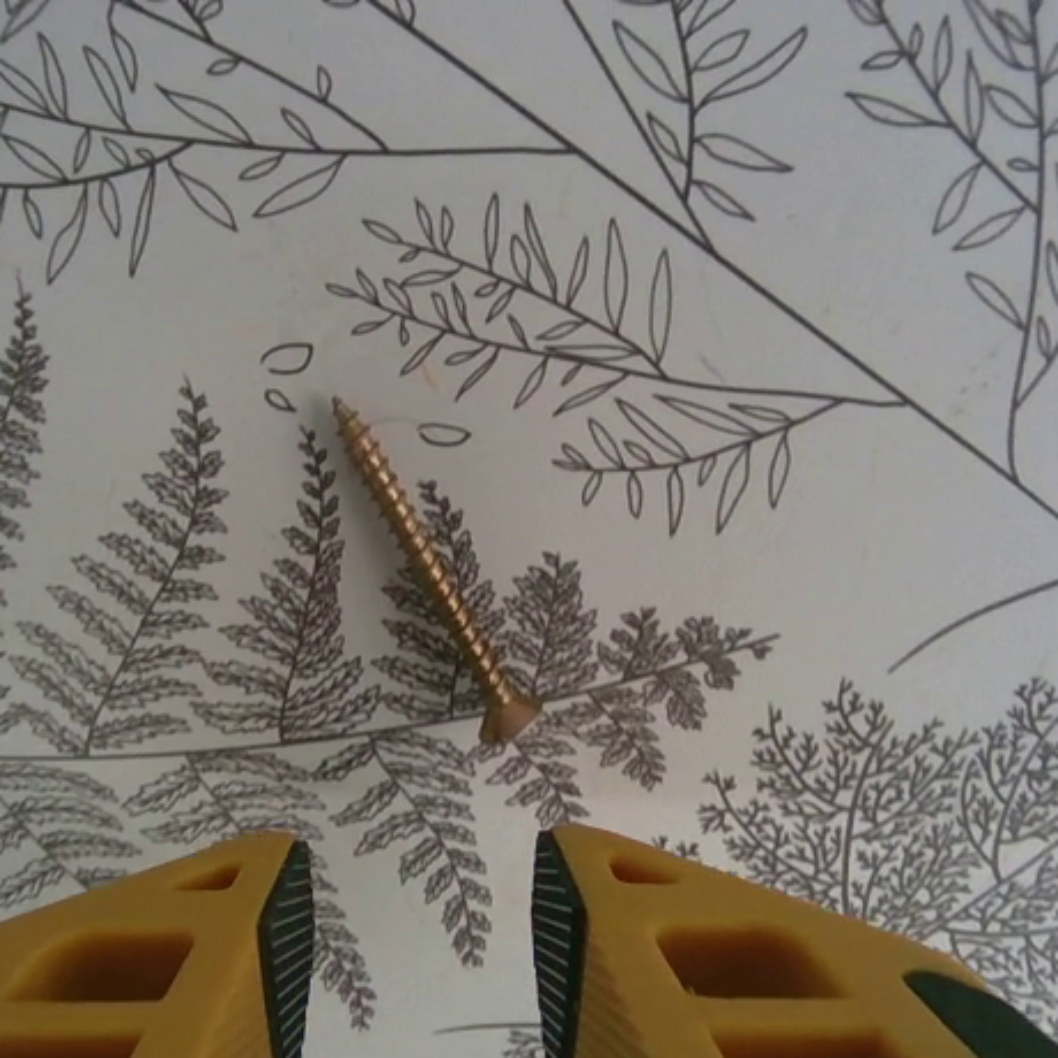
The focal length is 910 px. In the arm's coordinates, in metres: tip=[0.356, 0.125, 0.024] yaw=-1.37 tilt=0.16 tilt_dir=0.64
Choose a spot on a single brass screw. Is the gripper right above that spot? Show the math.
Single brass screw: at (422, 564)
Where the gripper would land: (430, 804)
Gap right in the image ≈ -0.001 m
Gap up in the image ≈ 0.031 m
Image right, in the arm's axes = (cos(yaw), sin(yaw)) = (cos(-1.37), sin(-1.37)) = (0.199, -0.980)
Image up, in the arm's axes = (-sin(yaw), cos(yaw)) = (0.980, 0.199)
Move = gap right × image right + gap up × image up = -0.001 × (0.199, -0.980) + 0.031 × (0.980, 0.199) = (0.030, 0.007) m
Goal = tip + move = (0.356, 0.125) + (0.030, 0.007) = (0.386, 0.132) m
Distance to move = √(0.030² + 0.007²) = 0.031 m
Lined up (within 0.02 m)? 0.031 ≥ 0.02, so no
